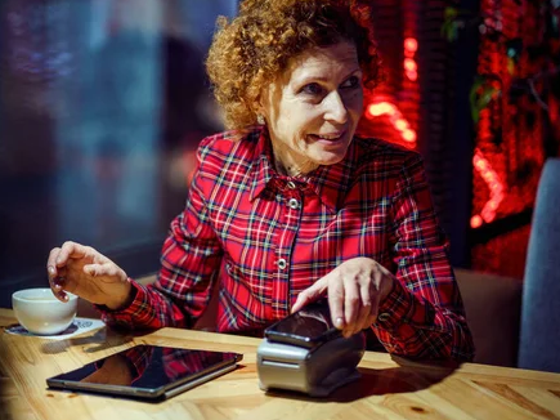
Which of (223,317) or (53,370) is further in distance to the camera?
(223,317)

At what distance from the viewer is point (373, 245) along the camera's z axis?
171cm

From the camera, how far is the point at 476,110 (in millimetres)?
3381

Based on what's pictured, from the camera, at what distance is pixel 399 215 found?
1.70 metres

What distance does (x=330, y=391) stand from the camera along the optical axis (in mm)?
1211

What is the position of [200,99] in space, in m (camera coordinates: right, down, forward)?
(-0.39, -0.54, 4.30)

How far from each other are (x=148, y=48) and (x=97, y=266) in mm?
2958

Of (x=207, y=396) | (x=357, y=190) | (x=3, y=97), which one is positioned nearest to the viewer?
(x=207, y=396)

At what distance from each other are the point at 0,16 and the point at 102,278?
6.72ft

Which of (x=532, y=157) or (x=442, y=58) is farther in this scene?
(x=532, y=157)

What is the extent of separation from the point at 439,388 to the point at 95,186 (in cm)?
320

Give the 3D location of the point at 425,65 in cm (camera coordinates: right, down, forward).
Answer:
(64, -64, 387)

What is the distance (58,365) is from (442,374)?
585mm

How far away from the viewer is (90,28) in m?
4.02

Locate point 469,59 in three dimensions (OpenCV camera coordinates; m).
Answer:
(0.84, -0.67, 3.93)

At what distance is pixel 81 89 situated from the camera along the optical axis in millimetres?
4002

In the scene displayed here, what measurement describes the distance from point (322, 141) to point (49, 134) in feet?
7.69

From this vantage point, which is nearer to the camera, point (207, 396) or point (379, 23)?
point (207, 396)

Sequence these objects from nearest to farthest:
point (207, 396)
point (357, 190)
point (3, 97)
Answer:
point (207, 396) < point (357, 190) < point (3, 97)

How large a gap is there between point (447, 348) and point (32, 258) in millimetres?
2486

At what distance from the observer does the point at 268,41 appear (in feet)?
5.60

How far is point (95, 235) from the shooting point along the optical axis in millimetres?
4151

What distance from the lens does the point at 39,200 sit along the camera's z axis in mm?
3749
